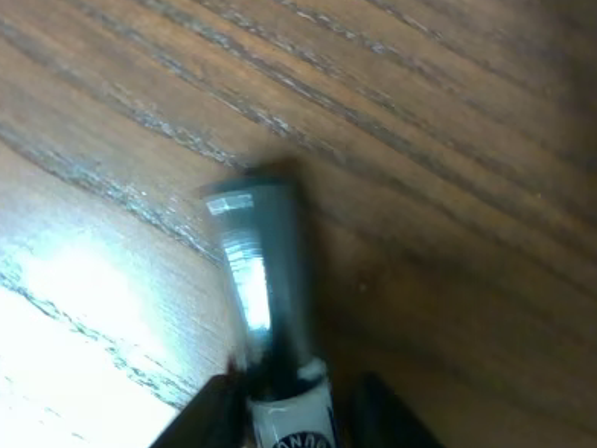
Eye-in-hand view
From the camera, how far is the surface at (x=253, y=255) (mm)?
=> 88
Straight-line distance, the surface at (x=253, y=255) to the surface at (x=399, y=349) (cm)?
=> 3
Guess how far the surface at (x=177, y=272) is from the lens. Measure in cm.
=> 10
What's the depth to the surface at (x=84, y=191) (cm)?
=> 9
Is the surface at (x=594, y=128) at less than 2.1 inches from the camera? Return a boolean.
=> false
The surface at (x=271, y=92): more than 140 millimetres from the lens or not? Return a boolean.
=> false
